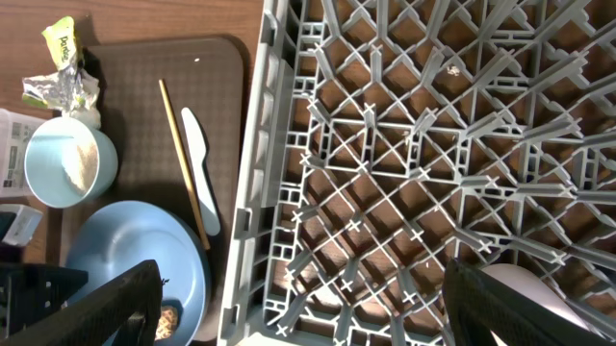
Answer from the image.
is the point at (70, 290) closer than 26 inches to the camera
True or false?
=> true
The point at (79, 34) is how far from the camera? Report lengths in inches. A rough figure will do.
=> 19 inches
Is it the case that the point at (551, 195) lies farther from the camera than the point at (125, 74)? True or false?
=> false
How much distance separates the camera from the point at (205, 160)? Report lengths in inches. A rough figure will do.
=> 16 inches
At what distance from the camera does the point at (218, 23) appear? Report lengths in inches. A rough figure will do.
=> 17 inches
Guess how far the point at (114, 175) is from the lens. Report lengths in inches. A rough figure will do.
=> 17 inches
